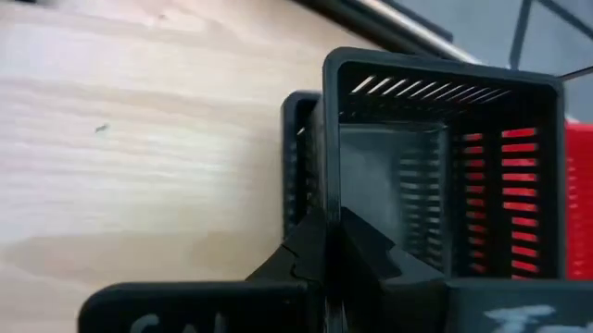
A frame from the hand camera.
lens-to-pixel (510, 266) distance: 14 cm.
pixel (220, 64) to pixel (426, 39) straight line: 20 cm.
pixel (426, 39) z-depth: 29 cm.
depth reading for pixel (403, 27): 28 cm.
pixel (278, 191) depth from viewpoint: 20 cm.
